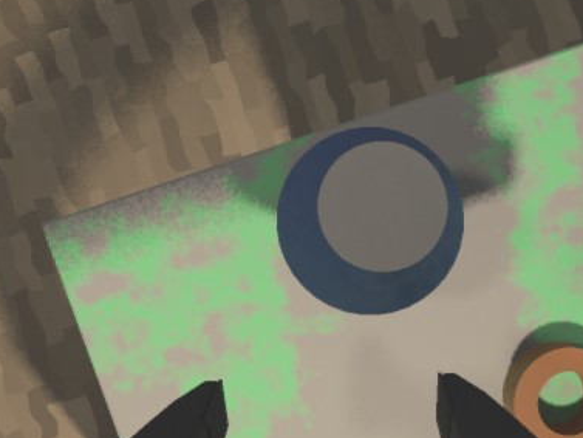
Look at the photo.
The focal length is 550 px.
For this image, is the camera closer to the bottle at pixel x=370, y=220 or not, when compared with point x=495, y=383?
Yep.
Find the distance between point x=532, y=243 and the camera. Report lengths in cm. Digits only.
27.1
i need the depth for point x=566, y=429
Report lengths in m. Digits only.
0.253
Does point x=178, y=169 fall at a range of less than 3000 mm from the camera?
Yep.
